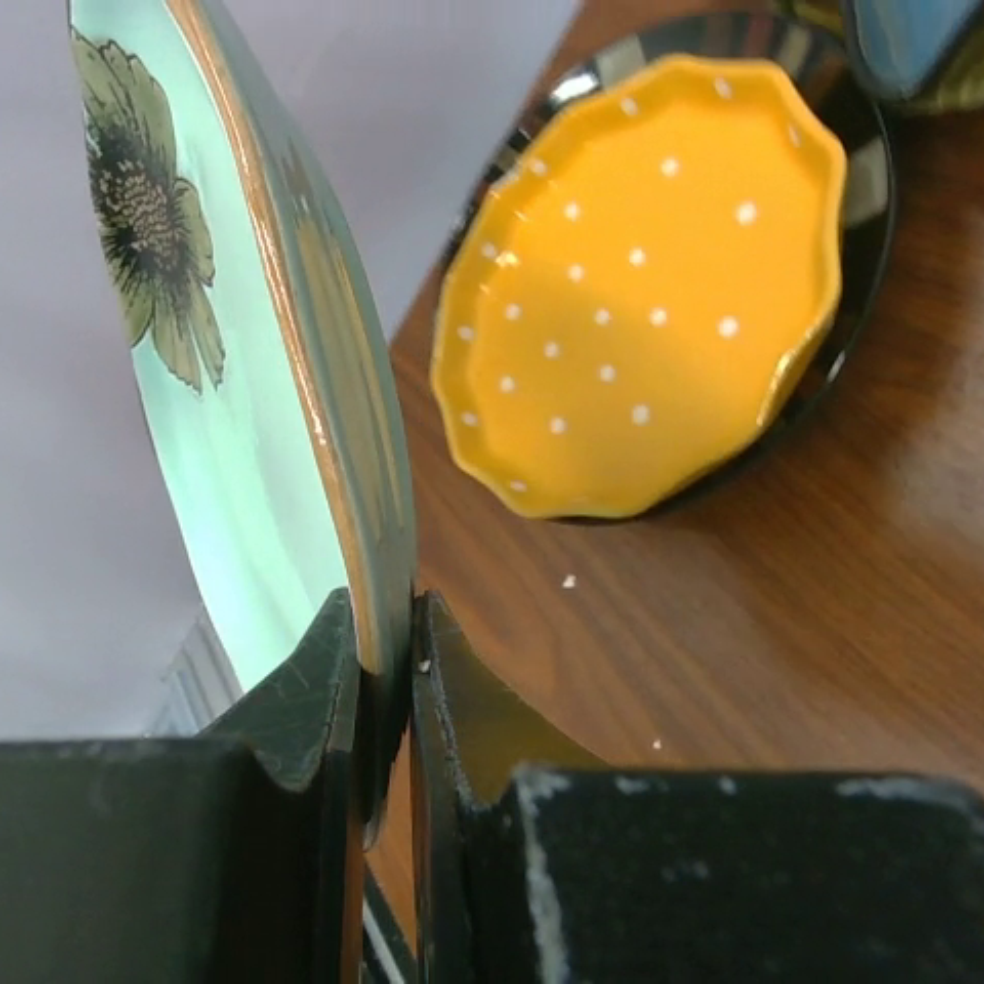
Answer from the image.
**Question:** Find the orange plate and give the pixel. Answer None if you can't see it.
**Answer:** (646,288)

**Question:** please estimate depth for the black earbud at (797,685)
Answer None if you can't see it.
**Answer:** None

